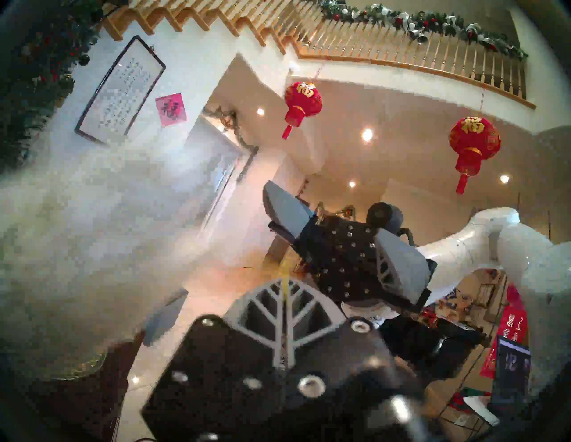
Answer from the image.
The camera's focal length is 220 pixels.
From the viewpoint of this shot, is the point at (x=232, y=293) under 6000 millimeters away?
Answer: Yes
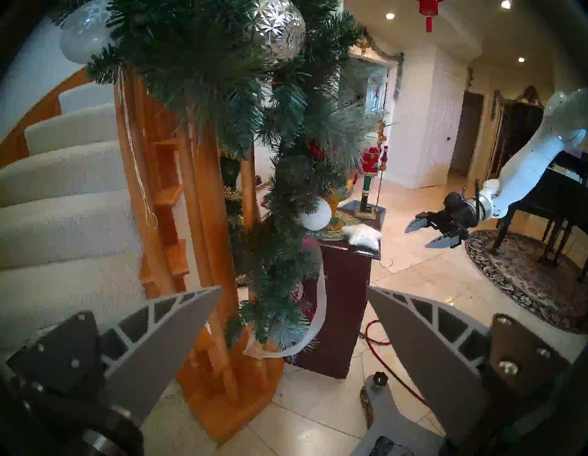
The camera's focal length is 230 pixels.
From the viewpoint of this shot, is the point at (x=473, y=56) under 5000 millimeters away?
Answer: Yes
